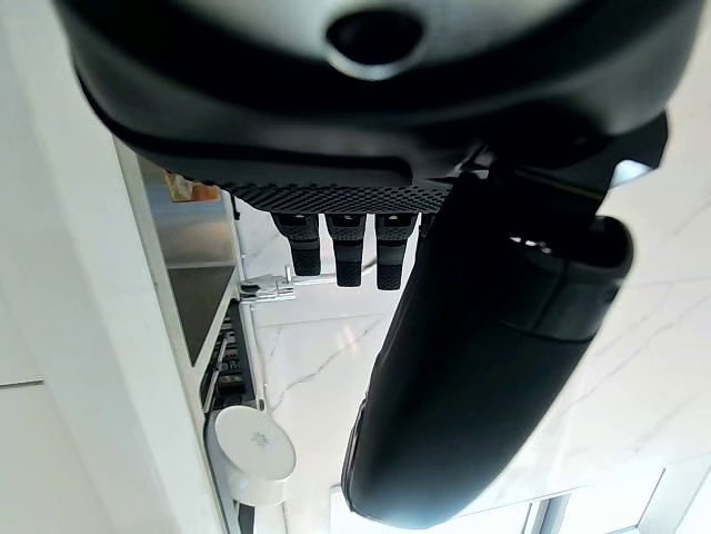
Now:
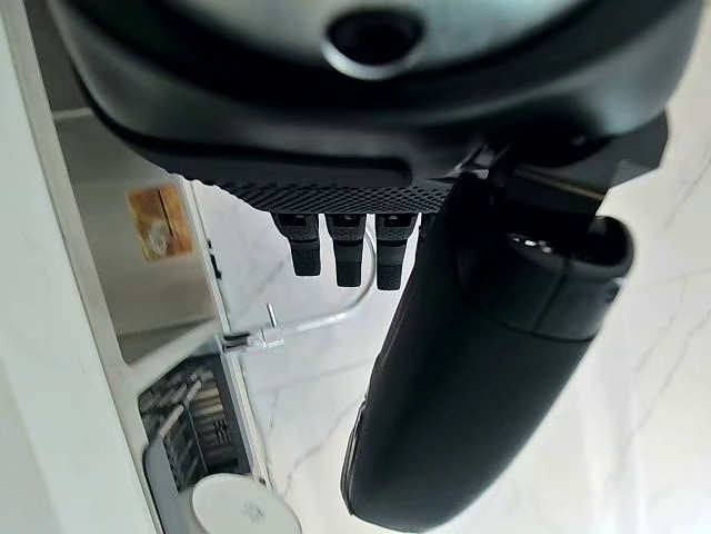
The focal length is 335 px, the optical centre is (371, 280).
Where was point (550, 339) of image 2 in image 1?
on the gripper
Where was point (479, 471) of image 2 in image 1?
on the gripper
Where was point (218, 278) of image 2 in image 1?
[236, 220]
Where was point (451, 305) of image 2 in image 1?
on the gripper
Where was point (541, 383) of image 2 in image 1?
on the gripper
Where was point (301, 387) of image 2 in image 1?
[303, 326]
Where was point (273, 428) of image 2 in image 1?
[275, 356]
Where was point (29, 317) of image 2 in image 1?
[145, 384]
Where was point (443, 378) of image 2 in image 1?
on the gripper
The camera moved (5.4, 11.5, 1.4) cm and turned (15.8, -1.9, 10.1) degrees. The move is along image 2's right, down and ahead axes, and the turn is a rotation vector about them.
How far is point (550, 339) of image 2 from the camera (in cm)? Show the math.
Same point in image 1: it moves with the camera, so can't triangulate
Depth ≈ 6.3 cm
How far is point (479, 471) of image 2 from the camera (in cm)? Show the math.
Same point in image 1: it moves with the camera, so can't triangulate
Depth ≈ 8.2 cm
